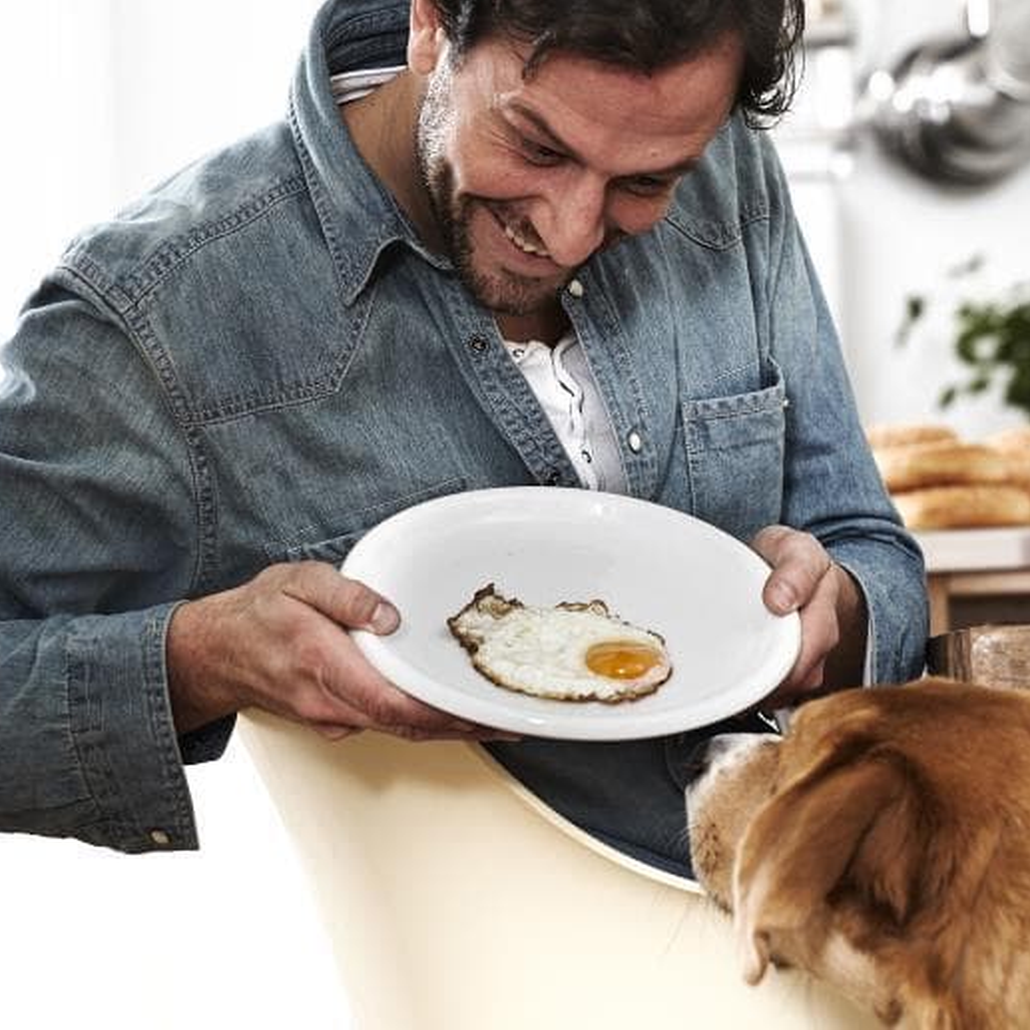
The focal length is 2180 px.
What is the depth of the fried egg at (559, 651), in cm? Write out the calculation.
Edges: (450, 632), (672, 664)
Physical size ≈ 16.3 cm
Size in the image = √((672 − 450)² + (664 − 632)²) = 224 px
Depth = focal length × physical size ÷ size in the image = 2180 × 16.3 ÷ 224 = 158.6 cm
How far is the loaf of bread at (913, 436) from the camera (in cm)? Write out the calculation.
Edges: (869, 440), (955, 430)
Physical size ≈ 12.8 cm
Size in the image = √((955 − 869)² + (440 − 430)²) = 87 px
Depth = focal length × physical size ÷ size in the image = 2180 × 12.8 ÷ 87 = 320.7 cm
